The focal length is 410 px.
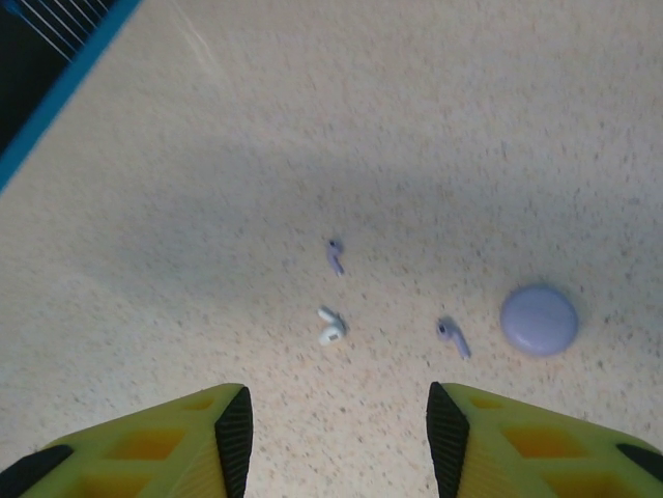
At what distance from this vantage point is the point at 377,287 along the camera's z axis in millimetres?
338

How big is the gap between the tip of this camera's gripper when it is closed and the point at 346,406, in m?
0.230

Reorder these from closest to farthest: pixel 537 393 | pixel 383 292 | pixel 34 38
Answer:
pixel 537 393 < pixel 383 292 < pixel 34 38

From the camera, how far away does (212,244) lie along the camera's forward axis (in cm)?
40.7

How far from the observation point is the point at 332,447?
29.9cm

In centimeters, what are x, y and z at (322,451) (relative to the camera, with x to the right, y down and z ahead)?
(-0.8, 14.7, 30.0)

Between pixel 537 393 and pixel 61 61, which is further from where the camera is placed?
pixel 61 61

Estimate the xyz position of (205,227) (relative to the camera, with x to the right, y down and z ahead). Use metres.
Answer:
(-0.132, -0.026, 0.419)

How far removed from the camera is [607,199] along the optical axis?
31.1cm

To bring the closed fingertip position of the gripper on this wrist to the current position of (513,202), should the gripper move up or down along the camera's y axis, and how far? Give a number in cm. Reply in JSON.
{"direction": "up", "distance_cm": 7.6}

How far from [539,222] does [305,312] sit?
0.669ft

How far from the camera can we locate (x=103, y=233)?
0.460 metres

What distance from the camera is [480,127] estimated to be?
0.370m

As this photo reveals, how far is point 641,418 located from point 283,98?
42.9cm

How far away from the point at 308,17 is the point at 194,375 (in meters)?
0.438

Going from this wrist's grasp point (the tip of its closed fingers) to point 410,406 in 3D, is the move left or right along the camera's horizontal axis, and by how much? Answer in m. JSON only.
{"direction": "right", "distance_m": 0.055}

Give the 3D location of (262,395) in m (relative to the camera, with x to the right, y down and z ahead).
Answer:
(-0.057, 0.116, 0.330)

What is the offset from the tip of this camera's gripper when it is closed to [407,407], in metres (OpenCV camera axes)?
(0.053, 0.078, 0.202)

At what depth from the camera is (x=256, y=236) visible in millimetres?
395

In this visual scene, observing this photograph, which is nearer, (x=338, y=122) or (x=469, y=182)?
(x=469, y=182)

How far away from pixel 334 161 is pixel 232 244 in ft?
0.425

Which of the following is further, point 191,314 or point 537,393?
point 191,314

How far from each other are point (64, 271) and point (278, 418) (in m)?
0.313

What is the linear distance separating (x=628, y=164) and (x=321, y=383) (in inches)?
11.72

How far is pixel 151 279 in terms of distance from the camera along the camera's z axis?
1.352 feet

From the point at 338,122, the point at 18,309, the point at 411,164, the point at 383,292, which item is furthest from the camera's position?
the point at 18,309

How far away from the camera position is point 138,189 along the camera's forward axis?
1.546ft
